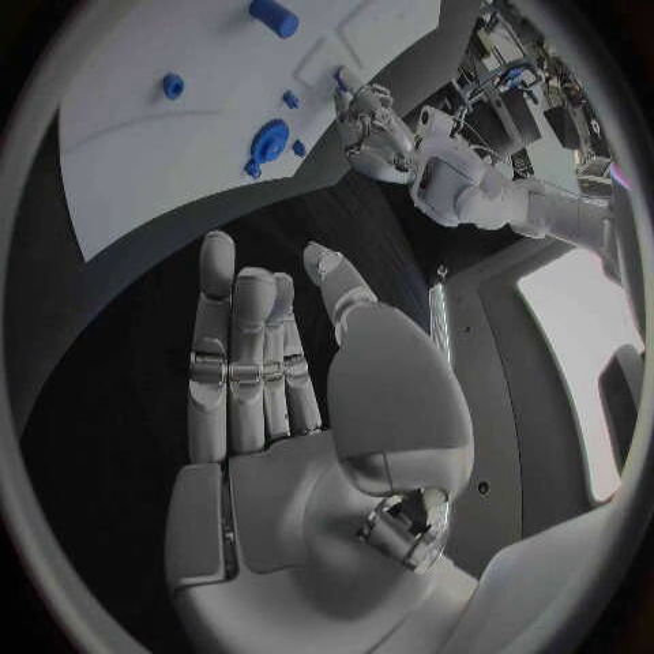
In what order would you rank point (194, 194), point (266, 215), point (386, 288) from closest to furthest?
point (194, 194) < point (266, 215) < point (386, 288)

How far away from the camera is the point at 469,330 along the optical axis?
1539 mm

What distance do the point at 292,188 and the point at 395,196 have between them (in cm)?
264.0

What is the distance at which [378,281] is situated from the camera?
4.716ft

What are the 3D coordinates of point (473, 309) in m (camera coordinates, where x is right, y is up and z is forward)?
(1.696, 0.152, 1.639)

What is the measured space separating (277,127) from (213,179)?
10.0 cm

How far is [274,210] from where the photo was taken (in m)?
0.825

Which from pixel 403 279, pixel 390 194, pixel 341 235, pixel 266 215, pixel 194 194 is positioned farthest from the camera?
pixel 390 194

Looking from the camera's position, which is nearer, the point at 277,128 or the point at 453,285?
the point at 277,128

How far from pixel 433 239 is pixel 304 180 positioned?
2.683 metres

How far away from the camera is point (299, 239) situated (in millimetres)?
902

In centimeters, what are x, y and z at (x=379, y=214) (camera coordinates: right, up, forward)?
(70.0, 110.0, 201.9)

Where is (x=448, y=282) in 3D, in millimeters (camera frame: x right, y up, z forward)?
(1896, 530, 2329)

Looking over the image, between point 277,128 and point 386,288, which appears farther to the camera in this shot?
point 386,288

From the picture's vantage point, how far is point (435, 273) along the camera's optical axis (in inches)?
98.49

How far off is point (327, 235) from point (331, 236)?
3.7cm

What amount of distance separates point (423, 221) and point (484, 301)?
4.387 ft

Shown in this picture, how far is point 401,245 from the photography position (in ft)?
7.577

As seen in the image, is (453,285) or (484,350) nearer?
(484,350)

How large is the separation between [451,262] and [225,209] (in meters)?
3.034

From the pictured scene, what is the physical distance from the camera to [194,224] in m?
0.232

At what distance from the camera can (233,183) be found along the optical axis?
22.9 centimetres

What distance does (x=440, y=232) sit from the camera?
2.267 meters
